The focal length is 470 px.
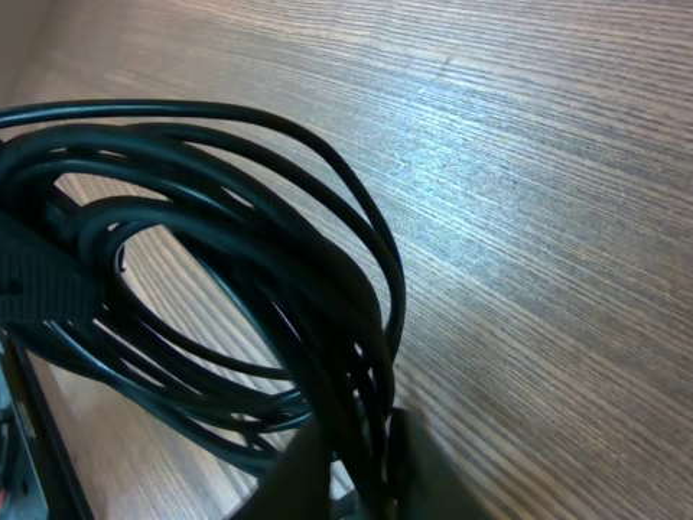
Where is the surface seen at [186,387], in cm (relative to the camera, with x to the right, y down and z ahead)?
(-4.1, 3.3, 12.2)

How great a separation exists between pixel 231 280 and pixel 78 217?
3.8 cm

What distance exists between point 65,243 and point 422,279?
14.9 cm

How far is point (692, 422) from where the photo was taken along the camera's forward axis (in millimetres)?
144

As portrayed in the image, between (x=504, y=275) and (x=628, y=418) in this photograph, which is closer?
(x=628, y=418)

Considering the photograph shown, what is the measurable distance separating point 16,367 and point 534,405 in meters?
0.46

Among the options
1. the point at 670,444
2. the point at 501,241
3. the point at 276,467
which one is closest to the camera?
the point at 276,467

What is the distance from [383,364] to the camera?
0.324 feet

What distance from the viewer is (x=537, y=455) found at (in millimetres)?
169

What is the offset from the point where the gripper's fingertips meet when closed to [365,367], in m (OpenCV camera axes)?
(0.001, -0.012, 0.004)

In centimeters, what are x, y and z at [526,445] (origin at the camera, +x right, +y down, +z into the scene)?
(6.8, 7.0, 17.3)

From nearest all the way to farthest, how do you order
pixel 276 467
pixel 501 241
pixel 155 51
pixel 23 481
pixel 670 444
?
pixel 276 467 < pixel 670 444 < pixel 501 241 < pixel 23 481 < pixel 155 51

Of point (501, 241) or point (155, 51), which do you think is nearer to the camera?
point (501, 241)

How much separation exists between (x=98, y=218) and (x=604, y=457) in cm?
16.9

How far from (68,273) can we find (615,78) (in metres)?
0.20

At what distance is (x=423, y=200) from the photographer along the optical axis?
22.6cm

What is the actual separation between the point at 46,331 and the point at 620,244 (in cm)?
18.7

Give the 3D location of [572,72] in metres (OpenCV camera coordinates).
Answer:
(0.098, -0.081, 0.197)

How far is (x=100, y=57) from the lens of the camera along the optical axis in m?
0.54

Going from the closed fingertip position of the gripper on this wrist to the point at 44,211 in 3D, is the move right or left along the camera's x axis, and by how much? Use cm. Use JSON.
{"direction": "left", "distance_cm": 6.9}

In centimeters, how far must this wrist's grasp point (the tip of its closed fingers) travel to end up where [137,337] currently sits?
6.2

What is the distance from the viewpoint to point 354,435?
0.09 meters

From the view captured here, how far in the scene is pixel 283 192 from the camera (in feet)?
0.95

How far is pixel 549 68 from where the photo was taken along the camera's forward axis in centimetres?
20.4

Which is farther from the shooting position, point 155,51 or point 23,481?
point 155,51

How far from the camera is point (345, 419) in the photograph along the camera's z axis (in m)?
0.09

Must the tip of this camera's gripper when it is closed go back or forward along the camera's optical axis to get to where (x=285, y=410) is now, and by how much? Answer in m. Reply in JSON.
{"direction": "forward", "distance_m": 0.024}
